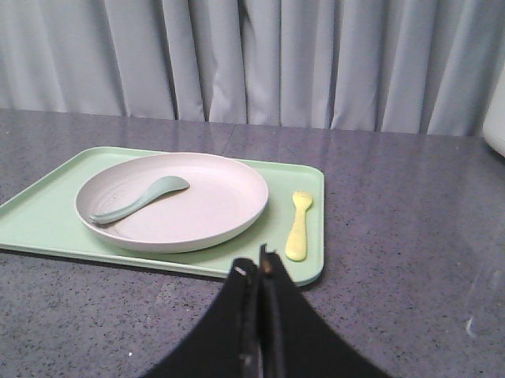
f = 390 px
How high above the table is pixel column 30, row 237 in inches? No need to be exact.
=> 0 in
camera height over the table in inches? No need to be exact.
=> 10 in
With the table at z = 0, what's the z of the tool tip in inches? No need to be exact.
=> 7 in
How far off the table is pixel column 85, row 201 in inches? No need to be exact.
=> 1 in
